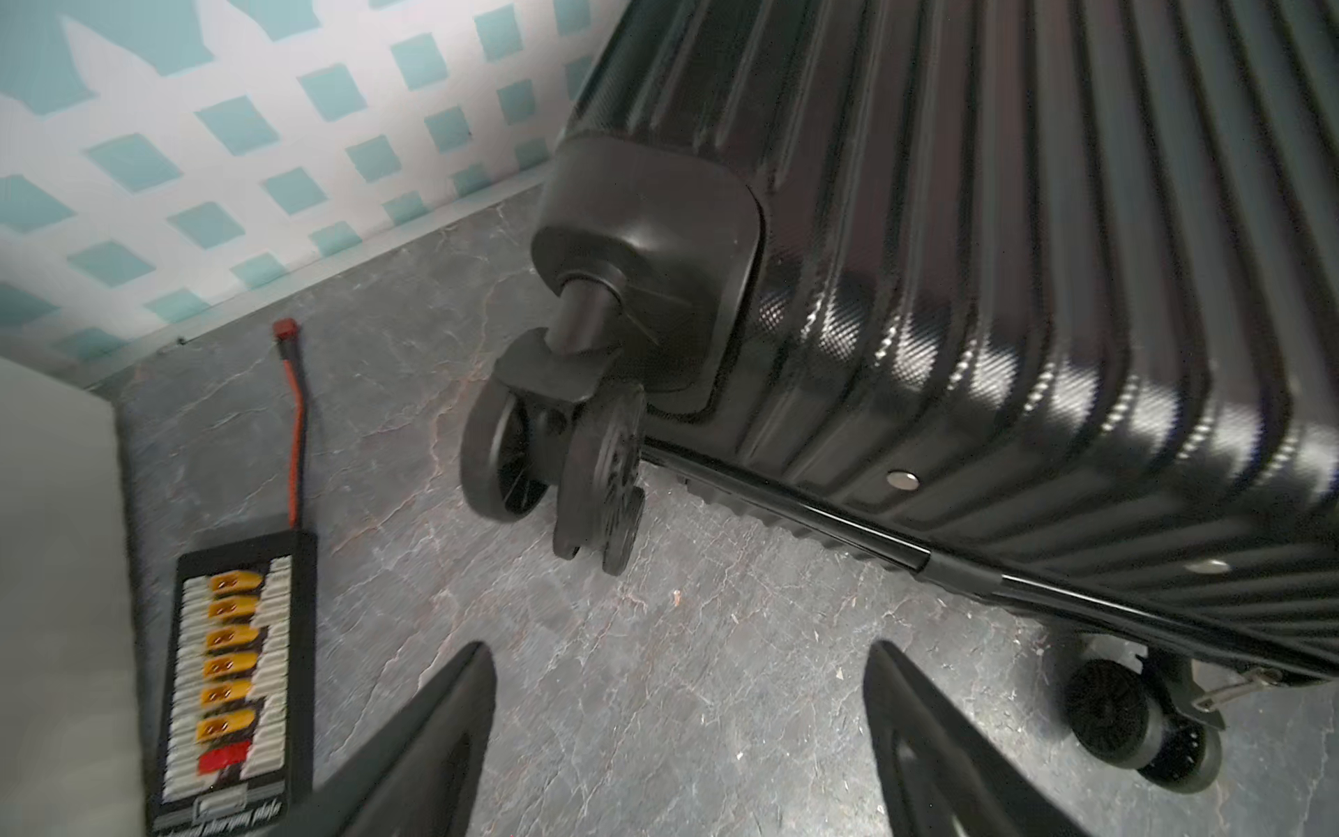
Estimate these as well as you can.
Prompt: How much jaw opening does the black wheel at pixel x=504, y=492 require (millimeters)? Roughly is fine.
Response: 19mm.

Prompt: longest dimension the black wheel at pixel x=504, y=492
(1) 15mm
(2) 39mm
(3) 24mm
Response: 2

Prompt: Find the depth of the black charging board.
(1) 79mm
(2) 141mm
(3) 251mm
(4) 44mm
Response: 3

